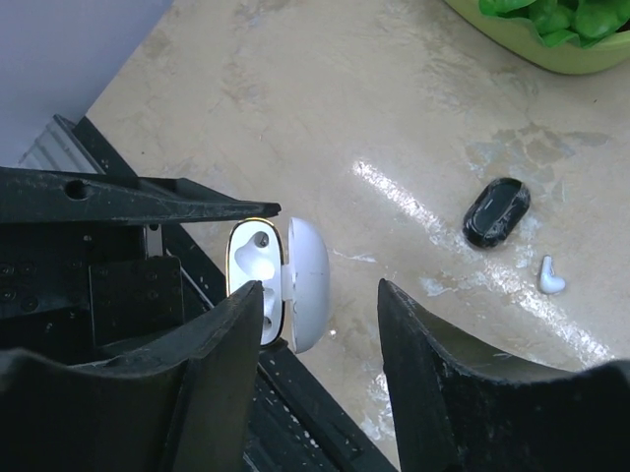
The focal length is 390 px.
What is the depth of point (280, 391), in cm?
38.4
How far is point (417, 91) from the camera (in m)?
0.401
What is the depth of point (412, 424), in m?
0.088
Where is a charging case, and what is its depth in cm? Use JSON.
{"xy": [296, 285], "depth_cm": 15.6}
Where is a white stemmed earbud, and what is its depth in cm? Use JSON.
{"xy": [552, 284], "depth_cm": 31.3}
